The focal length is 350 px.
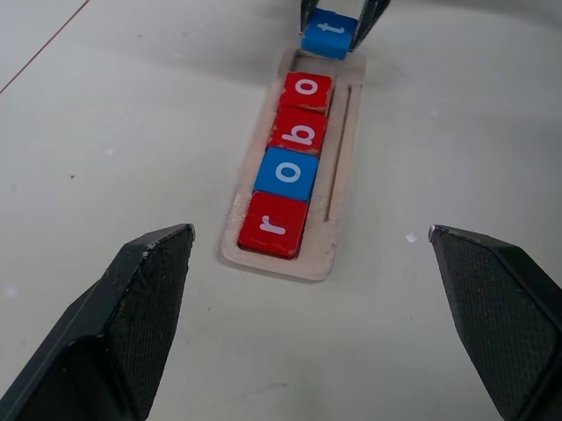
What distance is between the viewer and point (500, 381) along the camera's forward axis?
70 mm

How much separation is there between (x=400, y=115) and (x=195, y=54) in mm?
153

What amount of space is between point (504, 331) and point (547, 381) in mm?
10

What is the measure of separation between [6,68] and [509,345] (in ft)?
1.080

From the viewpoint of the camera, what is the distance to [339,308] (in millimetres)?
171

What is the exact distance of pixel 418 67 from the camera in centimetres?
24.7

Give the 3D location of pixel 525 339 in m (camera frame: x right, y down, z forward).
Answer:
(0.045, 0.024, 0.063)

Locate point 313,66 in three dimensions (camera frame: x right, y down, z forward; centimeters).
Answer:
(2.3, -10.4, 24.6)

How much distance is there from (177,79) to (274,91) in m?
0.069

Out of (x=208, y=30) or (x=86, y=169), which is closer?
(x=86, y=169)

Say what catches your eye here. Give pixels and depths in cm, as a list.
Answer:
- wooden tray (337, 163): 20.8 cm

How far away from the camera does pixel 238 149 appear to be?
0.215m

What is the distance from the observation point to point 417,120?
0.739ft

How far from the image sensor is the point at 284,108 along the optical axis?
0.218 meters

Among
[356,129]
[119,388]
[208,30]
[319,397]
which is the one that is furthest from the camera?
[208,30]

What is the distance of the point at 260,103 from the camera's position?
23.1cm

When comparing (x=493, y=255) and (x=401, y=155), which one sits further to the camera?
(x=401, y=155)

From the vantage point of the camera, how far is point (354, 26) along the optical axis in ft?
0.722
